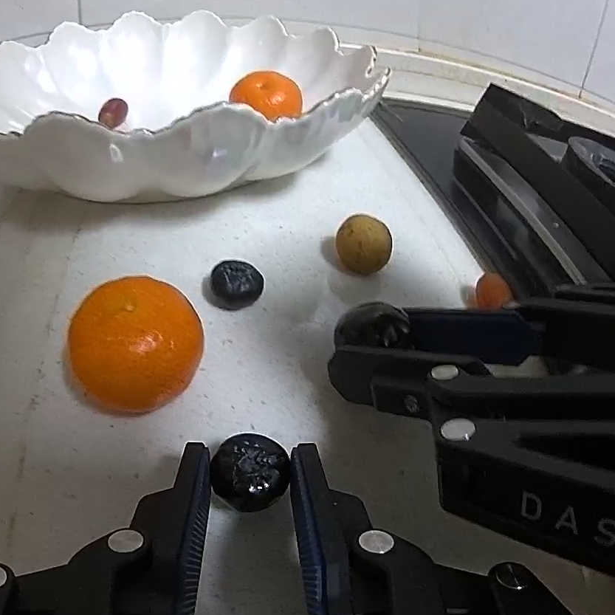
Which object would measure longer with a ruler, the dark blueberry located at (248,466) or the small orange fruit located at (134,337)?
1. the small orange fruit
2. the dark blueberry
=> 1
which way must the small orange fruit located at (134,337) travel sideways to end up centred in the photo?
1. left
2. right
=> 2
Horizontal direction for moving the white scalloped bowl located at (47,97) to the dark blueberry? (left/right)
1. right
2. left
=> 1
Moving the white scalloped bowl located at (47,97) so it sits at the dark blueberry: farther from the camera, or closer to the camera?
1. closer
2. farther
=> 1
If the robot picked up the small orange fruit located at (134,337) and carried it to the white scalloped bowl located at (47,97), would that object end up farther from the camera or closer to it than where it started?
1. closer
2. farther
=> 2
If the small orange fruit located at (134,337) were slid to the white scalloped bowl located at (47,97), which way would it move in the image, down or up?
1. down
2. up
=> 2
